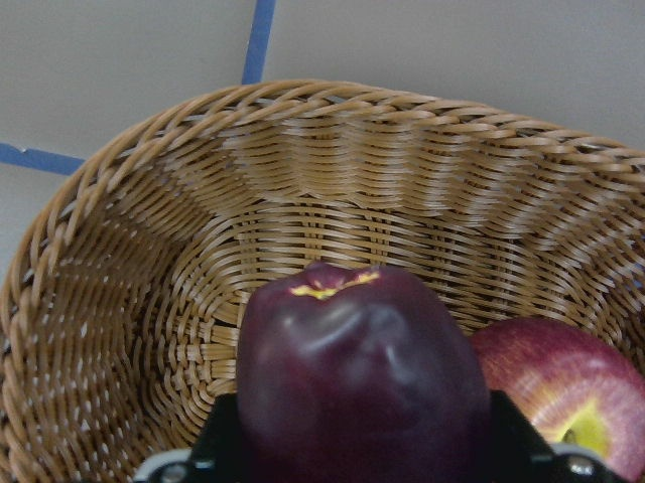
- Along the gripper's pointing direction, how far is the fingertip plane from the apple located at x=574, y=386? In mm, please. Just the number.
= 18
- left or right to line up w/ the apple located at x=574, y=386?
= right
